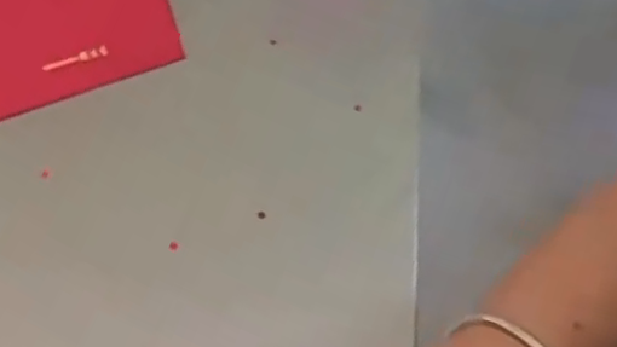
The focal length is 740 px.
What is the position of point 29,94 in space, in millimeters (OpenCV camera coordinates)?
(-174, -48, 443)

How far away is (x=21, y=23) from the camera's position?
44.2 centimetres

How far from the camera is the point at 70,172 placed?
52.0cm

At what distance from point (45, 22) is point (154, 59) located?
0.246ft

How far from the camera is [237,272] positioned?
1.813 feet

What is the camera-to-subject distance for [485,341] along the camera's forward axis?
1.114 feet

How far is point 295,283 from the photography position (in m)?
0.551

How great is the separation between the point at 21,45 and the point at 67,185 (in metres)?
0.120

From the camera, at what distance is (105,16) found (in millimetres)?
472

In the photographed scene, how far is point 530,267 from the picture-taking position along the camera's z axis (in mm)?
363

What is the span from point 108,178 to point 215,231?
87 mm

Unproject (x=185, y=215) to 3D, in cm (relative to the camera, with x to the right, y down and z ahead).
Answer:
(-9.1, 3.1, 54.2)

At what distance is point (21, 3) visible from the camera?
1.451 feet

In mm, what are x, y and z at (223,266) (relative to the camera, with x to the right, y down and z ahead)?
(-64, 68, 552)

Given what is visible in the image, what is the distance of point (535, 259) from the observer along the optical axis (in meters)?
0.364
